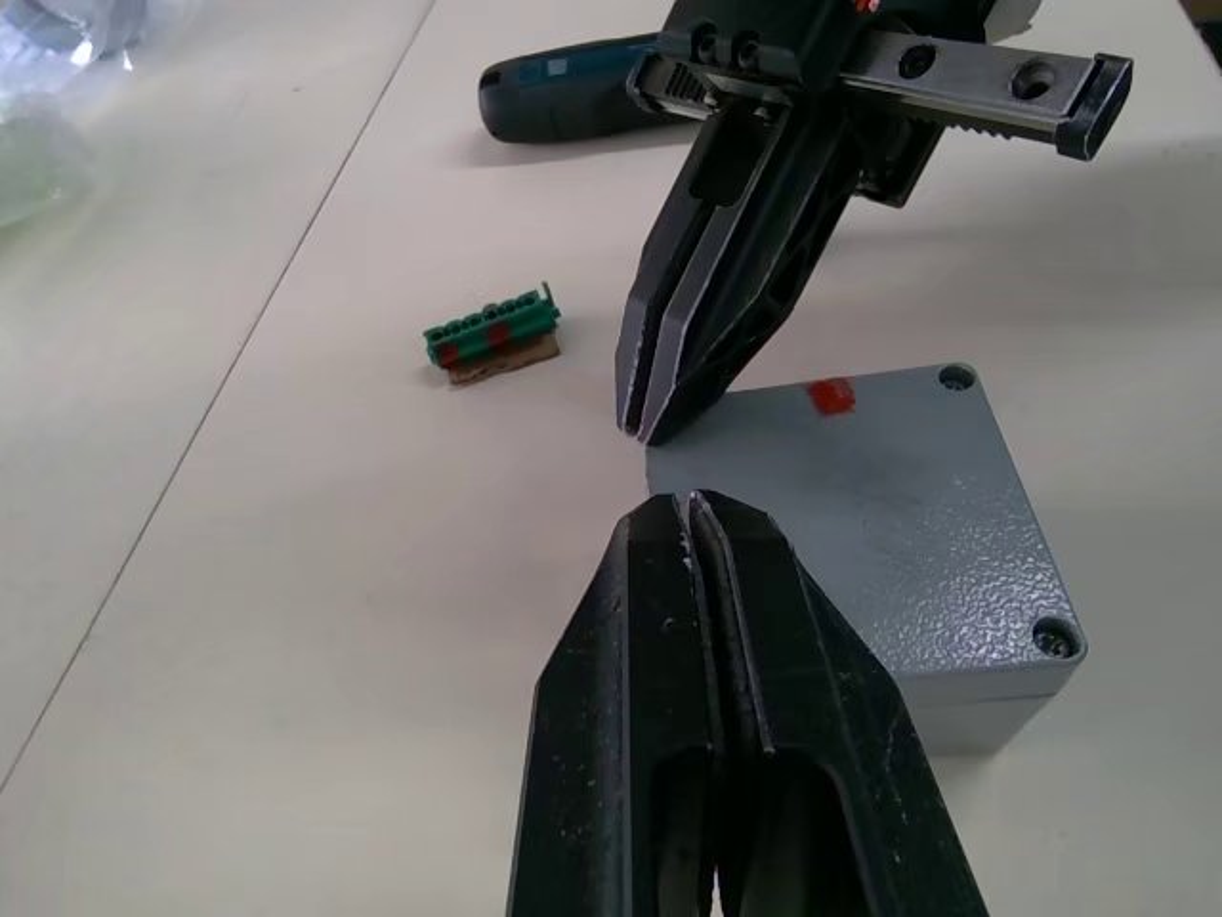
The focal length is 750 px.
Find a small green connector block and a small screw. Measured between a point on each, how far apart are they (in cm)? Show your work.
Small green connector block: at (520, 319), depth ≈ 27.0 cm
Small screw: at (919, 58), depth ≈ 12.9 cm
Gap across the image ≈ 9.0 cm
Depth gap = 27.0 - 12.9 = 14.1 cm
Straight-line distance = √(gap across the image² + depth gap²) = √(9.0² + 14.1²) = 16.7 cm
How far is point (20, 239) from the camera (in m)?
0.39
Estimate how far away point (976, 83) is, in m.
0.12
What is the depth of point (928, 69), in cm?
12.7
